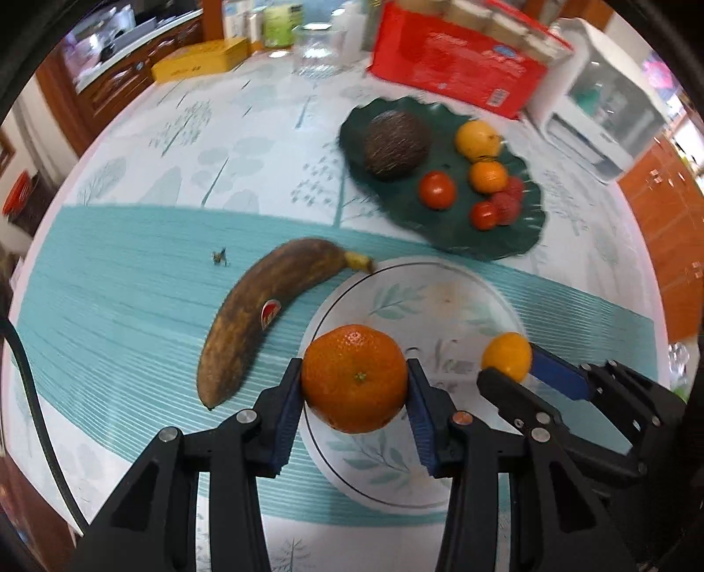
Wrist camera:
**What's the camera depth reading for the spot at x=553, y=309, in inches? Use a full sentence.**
The distance from the camera to the spot at x=553, y=309 comes out to 8.8 in.

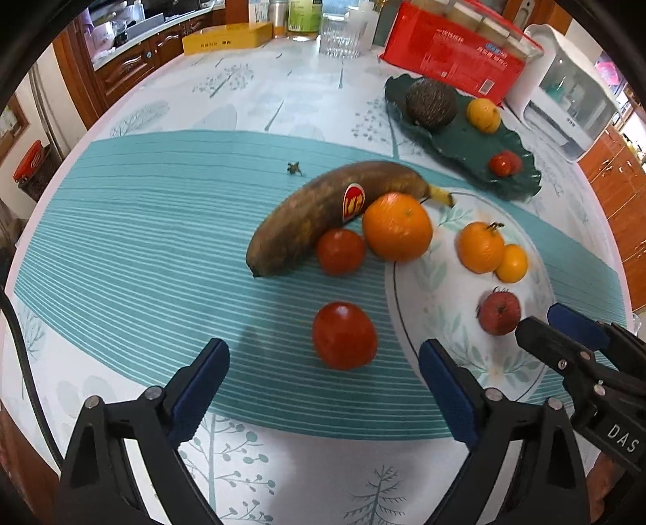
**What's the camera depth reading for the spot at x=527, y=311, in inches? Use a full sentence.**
The distance from the camera to the spot at x=527, y=311 comes out to 6.5 in.

